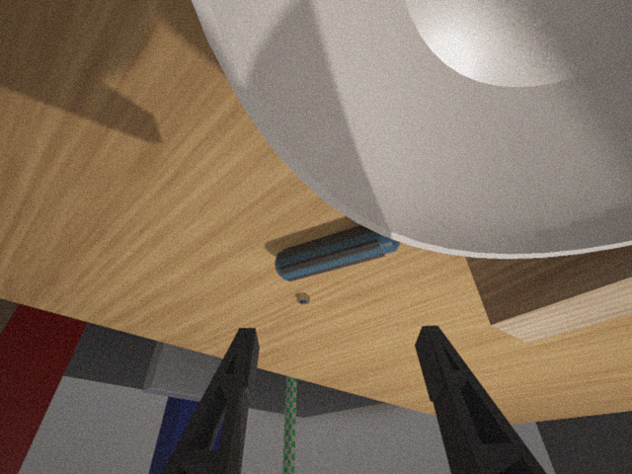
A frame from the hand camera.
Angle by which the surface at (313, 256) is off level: 67 deg
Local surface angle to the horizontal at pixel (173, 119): 0 deg
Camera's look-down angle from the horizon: 39 deg
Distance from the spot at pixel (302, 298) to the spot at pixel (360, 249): 95 mm
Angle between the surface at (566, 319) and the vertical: 90 deg
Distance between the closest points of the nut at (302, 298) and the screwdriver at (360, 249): 48 mm
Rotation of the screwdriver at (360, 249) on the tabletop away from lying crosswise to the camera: 26 deg
